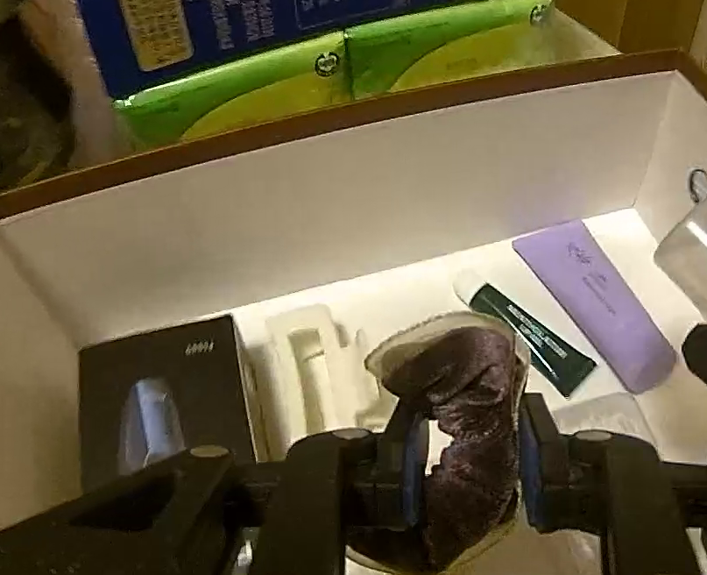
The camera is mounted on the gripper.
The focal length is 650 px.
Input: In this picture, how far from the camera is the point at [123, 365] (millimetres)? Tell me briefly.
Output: 284 millimetres, roughly.
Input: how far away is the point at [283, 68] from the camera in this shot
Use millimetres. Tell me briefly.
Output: Maybe 339 millimetres.
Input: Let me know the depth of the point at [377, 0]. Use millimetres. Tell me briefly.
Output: 327 millimetres.
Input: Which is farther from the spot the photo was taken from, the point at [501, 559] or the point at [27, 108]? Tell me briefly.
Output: It would be the point at [27, 108].
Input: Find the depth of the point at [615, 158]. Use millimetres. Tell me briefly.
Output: Close to 325 millimetres.
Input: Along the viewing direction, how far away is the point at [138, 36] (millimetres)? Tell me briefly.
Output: Maybe 298 millimetres.
